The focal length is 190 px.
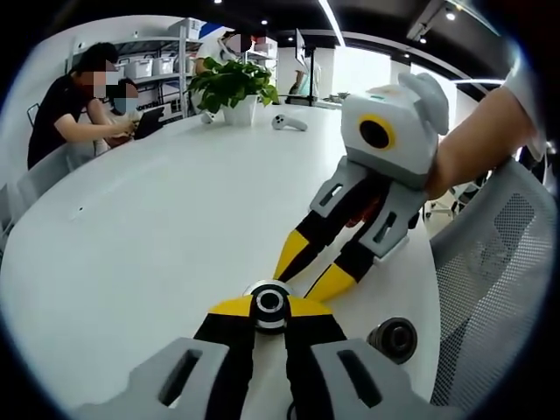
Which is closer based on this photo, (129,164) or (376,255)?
(376,255)

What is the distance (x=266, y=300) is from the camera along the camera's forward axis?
12.3cm

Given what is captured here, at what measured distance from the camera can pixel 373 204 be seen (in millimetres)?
159

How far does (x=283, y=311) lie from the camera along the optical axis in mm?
114

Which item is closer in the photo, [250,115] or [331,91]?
[250,115]

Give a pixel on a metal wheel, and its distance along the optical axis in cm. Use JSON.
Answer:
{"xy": [269, 302], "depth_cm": 12.2}

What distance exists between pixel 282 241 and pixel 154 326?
0.15m

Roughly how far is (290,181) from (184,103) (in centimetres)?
235.0

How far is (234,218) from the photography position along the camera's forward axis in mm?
224

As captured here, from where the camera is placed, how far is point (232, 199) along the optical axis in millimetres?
255

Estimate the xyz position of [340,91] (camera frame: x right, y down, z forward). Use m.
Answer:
(1.630, -3.200, 3.884)

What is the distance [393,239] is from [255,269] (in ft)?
0.40

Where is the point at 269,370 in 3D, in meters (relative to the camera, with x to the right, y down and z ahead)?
(-0.006, 0.108, 0.095)

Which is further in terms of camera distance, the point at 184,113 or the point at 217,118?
the point at 184,113

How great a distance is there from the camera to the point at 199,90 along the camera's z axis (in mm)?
532

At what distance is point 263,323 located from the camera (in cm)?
11.0

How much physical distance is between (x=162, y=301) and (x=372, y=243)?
7.08 inches

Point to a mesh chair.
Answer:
(490,263)

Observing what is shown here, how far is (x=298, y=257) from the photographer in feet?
0.49
